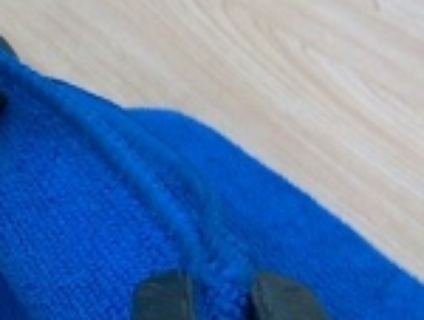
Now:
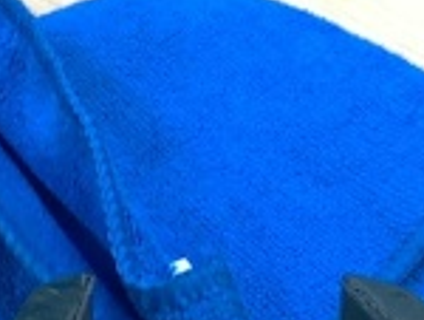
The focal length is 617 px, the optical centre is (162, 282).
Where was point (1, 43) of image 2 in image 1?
moved
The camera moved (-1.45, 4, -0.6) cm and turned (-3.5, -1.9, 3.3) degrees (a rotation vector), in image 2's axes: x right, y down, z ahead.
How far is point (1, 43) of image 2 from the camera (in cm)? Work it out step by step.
Same point in image 1: it moved, so can't triangulate
Depth ≈ 14.8 cm
